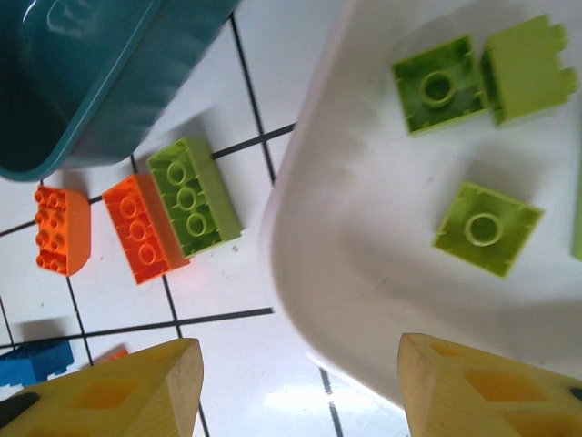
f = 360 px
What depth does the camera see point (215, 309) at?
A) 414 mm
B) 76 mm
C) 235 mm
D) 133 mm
C) 235 mm
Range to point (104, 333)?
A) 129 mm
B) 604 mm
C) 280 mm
C) 280 mm
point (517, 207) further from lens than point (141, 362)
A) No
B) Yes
B) Yes
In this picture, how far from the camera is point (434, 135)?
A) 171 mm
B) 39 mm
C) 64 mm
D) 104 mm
A) 171 mm
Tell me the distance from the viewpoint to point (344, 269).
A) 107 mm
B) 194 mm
B) 194 mm
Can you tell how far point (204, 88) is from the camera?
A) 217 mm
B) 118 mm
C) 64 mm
A) 217 mm
